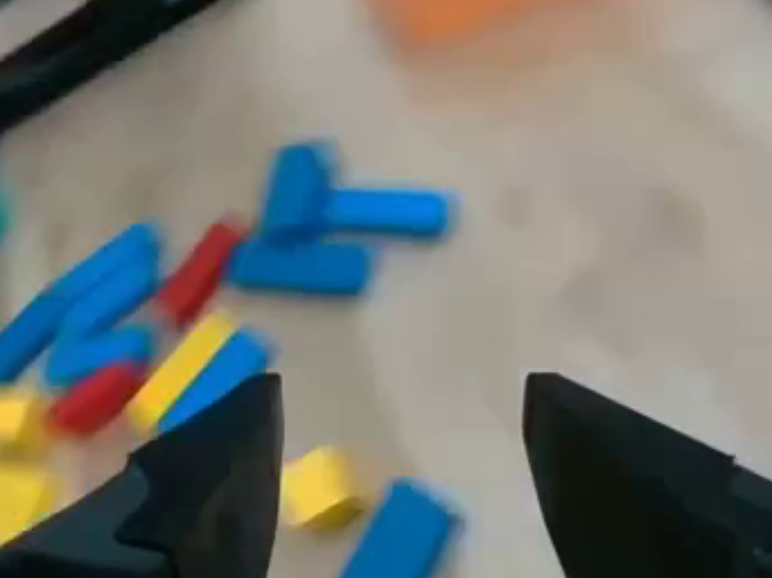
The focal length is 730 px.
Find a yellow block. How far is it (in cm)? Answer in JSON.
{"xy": [174, 373], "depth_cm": 43.4}
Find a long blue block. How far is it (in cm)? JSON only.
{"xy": [407, 213], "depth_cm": 42.5}
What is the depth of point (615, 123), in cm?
41.5
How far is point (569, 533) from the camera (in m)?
0.09
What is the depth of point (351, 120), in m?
0.49
